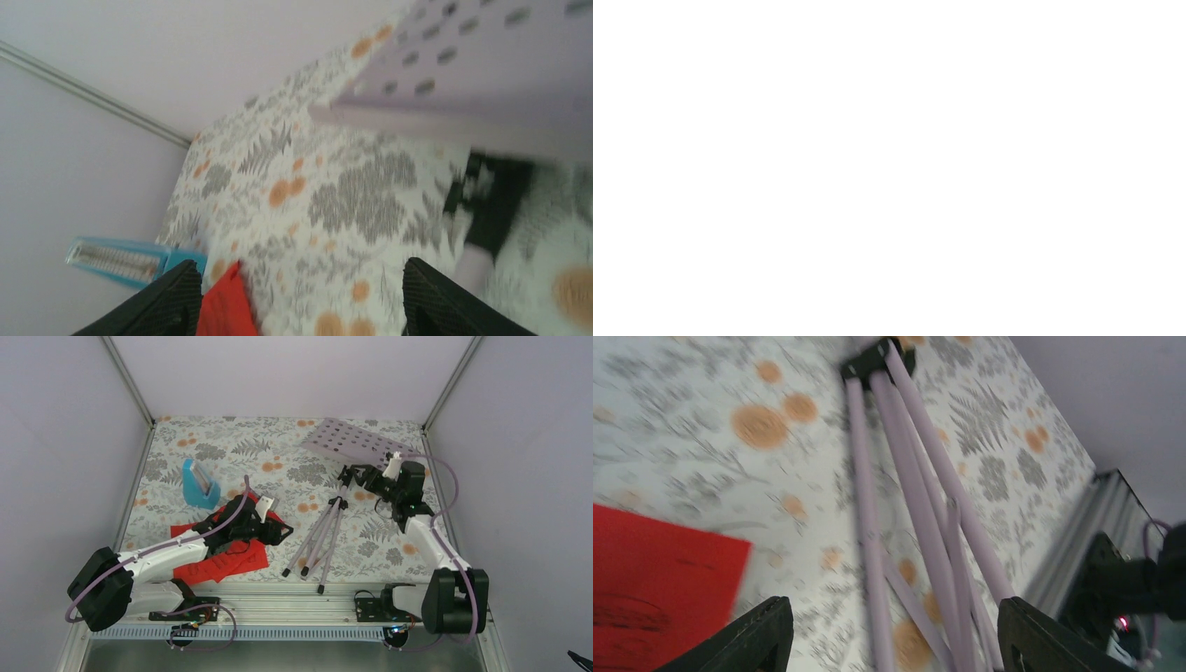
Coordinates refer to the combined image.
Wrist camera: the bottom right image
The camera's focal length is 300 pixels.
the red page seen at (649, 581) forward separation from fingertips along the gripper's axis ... 5 cm
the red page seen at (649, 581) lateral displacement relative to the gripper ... left by 13 cm
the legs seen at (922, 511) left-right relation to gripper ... right
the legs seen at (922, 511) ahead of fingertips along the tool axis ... 13 cm
